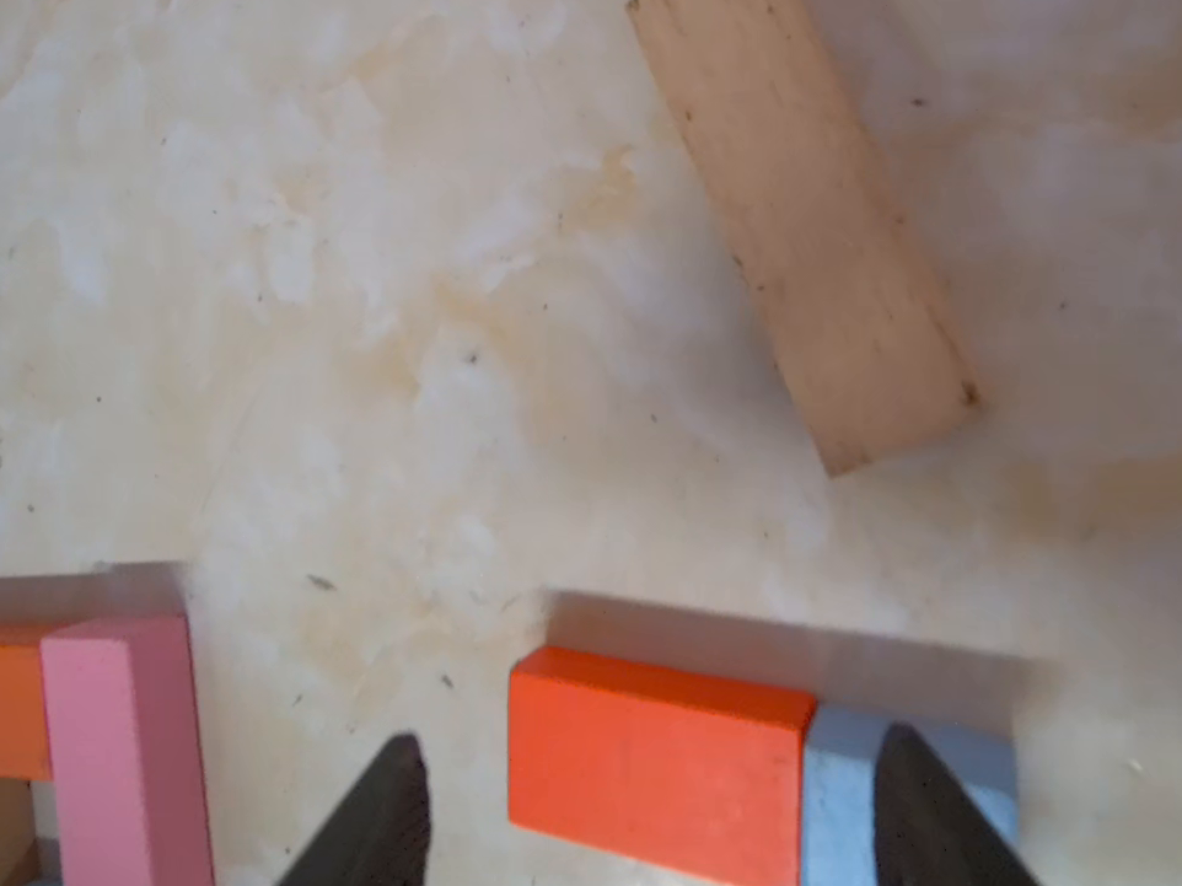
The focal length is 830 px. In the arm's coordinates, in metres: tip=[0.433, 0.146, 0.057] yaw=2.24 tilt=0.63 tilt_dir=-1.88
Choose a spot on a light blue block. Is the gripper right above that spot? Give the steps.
Light blue block: pixel (837, 874)
Going straight down, the gripper lands at: (728, 679)
Gap right in the image: about 0.018 m
Gap up in the image: about -0.021 m
Image right, in the arm's axes = (cos(yaw), sin(yaw)) = (cos(2.24), sin(2.24)) = (-0.620, 0.784)
Image up, in the arm's axes = (-sin(yaw), cos(yaw)) = (-0.784, -0.620)
Move = gap right * image right + gap up * image up = 0.018 * (-0.620, 0.784) + (-0.021) * (-0.784, -0.620) = (0.005, 0.027) m
Target = tip + move = (0.433, 0.146) + (0.005, 0.027) = (0.438, 0.173) m
Distance to move = sqrt(0.005^2 + 0.027^2) = 0.027 m
Lined up (within 0.02 m)? 0.027 >= 0.02, so no
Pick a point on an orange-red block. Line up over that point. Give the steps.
Orange-red block: pixel (661, 767)
Going straight down, the gripper lands at: (728, 679)
Gap right in the image: about -0.009 m
Gap up in the image: about -0.012 m
Image right, in the arm's axes = (cos(yaw), sin(yaw)) = (cos(2.24), sin(2.24)) = (-0.620, 0.784)
Image up, in the arm's axes = (-sin(yaw), cos(yaw)) = (-0.784, -0.620)
Move = gap right * image right + gap up * image up = -0.009 * (-0.620, 0.784) + (-0.012) * (-0.784, -0.620) = (0.015, 0.000) m
Target = tip + move = (0.433, 0.146) + (0.015, 0.000) = (0.448, 0.146) m
Distance to move = sqrt(0.015^2 + 0.000^2) = 0.015 m
Already lined up (within 0.02 m)? 0.015 < 0.02, so yes
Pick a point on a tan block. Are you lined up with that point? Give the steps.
Tan block: pixel (809, 194)
Going straight down, the gripper lands at: (728, 679)
Gap right in the image: about 0.015 m
Gap up in the image: about 0.070 m
Image right, in the arm's axes = (cos(yaw), sin(yaw)) = (cos(2.24), sin(2.24)) = (-0.620, 0.784)
Image up, in the arm's axes = (-sin(yaw), cos(yaw)) = (-0.784, -0.620)
Move = gap right * image right + gap up * image up = 0.015 * (-0.620, 0.784) + 0.070 * (-0.784, -0.620) = (-0.064, -0.032) m
Target = tip + move = (0.433, 0.146) + (-0.064, -0.032) = (0.369, 0.114) m
Distance to move = sqrt((-0.064)^2 + (-0.032)^2) = 0.072 m
Lined up (within 0.02 m)? 0.072 >= 0.02, so no
